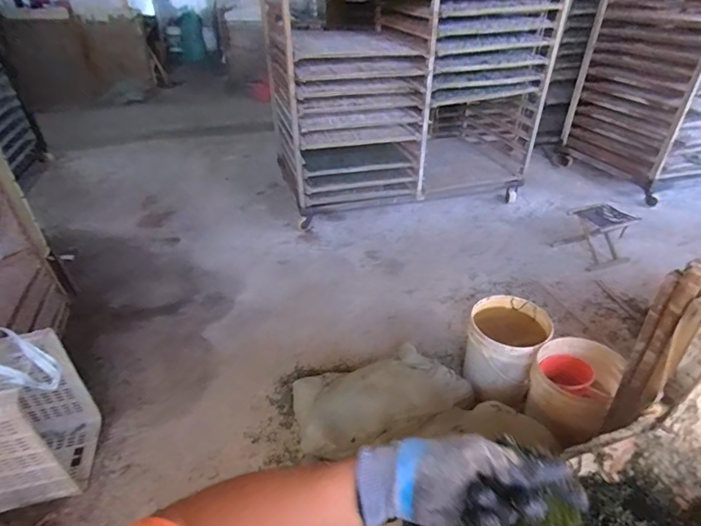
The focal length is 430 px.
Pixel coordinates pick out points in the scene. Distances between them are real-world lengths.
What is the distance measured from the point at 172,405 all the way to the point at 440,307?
4.513 ft

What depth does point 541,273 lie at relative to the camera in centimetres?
271.5

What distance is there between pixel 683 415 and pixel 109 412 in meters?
1.778

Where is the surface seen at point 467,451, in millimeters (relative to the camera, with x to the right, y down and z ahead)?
(98, 160, 353)

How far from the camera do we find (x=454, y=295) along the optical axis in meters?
2.353

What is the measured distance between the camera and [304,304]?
2.321 metres

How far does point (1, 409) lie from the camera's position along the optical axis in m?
1.094

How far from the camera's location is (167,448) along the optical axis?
1550 millimetres

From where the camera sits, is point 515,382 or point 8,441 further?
point 515,382

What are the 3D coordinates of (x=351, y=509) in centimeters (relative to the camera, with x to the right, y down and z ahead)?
(0.1, 21.7, 36.3)

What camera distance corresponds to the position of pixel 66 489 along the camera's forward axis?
133.1 centimetres

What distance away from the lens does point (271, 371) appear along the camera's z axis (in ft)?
6.264

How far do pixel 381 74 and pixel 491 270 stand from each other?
4.514 ft

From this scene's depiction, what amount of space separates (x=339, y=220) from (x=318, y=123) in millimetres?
636

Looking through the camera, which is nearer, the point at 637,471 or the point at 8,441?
the point at 637,471

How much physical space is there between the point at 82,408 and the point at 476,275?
202.6 centimetres

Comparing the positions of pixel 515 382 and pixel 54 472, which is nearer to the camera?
pixel 54 472

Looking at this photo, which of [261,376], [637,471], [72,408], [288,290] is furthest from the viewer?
[288,290]

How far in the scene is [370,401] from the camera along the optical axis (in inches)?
58.59

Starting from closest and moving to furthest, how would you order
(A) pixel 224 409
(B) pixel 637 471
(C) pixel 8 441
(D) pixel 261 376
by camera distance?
(B) pixel 637 471
(C) pixel 8 441
(A) pixel 224 409
(D) pixel 261 376

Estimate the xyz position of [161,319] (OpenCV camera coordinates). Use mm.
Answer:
(-952, 289, 2149)

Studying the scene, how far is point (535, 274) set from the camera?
8.840 ft

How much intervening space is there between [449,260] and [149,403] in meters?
1.776
